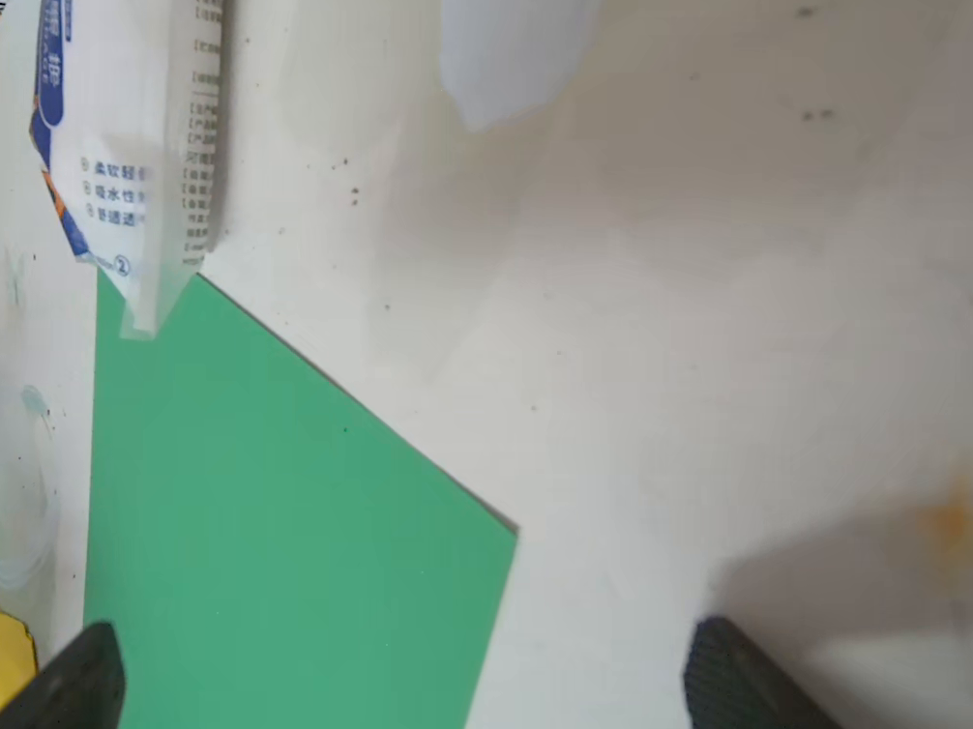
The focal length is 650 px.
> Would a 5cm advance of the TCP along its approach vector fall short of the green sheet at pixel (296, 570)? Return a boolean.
true
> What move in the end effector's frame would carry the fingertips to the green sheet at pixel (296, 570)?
You'd move 3.3cm to the left, 6.8cm down and 7.0cm forward.
